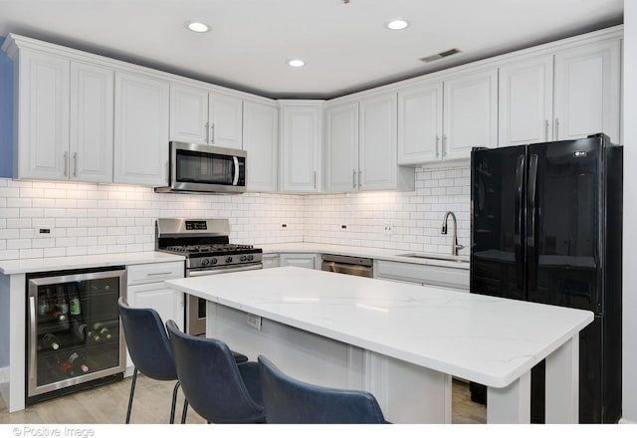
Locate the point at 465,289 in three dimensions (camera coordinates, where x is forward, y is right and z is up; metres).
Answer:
(3.28, 1.08, -0.51)

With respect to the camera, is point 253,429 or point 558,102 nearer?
point 253,429

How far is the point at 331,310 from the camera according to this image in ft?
5.53

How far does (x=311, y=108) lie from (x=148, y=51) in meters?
1.69

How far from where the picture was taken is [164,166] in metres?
3.79

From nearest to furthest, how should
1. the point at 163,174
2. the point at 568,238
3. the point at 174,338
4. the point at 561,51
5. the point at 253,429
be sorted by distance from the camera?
1. the point at 253,429
2. the point at 174,338
3. the point at 568,238
4. the point at 561,51
5. the point at 163,174

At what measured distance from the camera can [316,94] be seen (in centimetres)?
469

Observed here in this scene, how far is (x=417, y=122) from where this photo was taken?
388 centimetres

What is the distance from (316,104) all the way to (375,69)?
890mm

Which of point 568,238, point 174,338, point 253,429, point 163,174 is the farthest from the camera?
point 163,174

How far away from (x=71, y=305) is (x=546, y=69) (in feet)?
12.1

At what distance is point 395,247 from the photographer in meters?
4.42

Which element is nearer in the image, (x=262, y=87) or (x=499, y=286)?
(x=499, y=286)

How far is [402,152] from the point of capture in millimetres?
3980

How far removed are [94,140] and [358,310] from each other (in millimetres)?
2660

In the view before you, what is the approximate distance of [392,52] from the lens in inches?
137

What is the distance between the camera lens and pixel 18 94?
3.05 m

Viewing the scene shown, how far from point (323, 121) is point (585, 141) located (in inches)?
104

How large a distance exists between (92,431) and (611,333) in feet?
8.79

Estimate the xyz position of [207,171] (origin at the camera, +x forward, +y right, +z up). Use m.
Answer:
(4.04, -1.00, 0.43)

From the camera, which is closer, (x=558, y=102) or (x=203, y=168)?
(x=558, y=102)

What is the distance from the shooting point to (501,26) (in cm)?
302

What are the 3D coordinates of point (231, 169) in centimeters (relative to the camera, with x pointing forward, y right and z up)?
(421, -82, 46)
